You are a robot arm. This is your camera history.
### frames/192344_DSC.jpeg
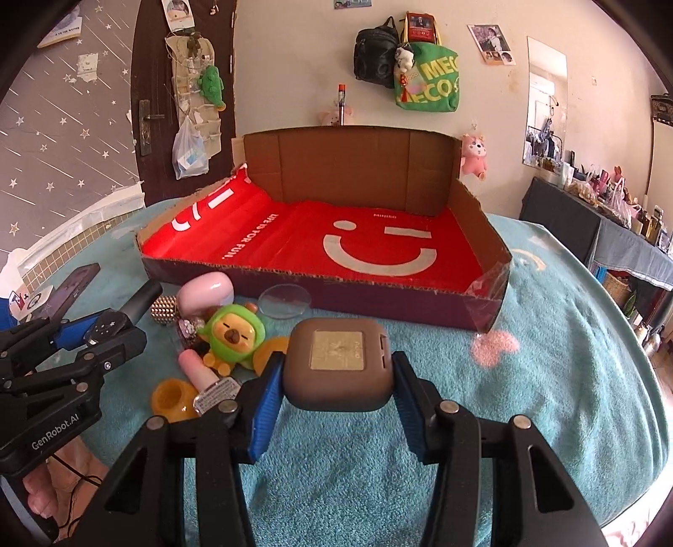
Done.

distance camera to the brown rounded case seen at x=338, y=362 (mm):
106
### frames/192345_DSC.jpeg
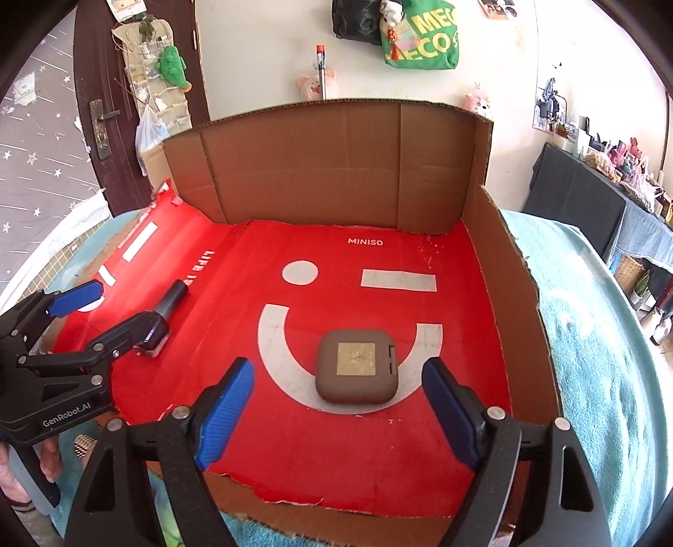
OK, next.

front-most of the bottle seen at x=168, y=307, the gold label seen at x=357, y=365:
gold label
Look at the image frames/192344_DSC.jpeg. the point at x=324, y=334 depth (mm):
117
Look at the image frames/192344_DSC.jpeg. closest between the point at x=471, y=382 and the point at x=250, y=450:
point at x=250, y=450
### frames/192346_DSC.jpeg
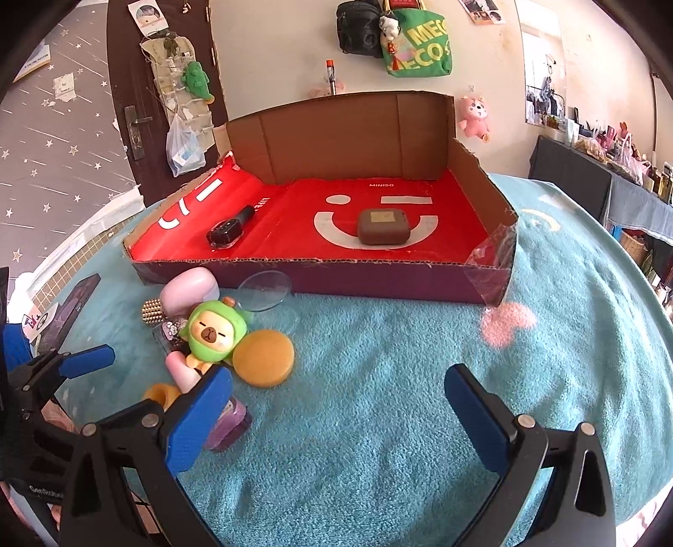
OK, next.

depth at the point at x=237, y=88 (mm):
1096
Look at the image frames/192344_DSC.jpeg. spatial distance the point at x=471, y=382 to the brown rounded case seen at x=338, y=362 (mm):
110
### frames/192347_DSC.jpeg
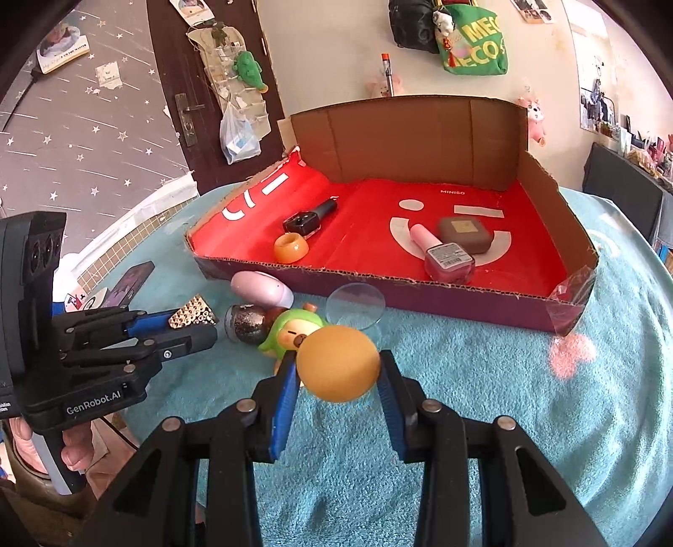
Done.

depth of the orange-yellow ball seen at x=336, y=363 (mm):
107
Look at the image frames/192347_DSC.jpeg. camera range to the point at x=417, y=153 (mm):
323
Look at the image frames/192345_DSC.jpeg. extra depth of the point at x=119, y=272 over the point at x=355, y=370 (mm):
65
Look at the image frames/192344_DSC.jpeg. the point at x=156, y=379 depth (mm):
151
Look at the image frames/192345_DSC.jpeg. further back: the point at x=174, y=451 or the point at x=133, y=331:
point at x=133, y=331
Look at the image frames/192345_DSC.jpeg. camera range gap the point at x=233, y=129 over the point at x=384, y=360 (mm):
64
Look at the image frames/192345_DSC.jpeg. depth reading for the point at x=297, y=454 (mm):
126
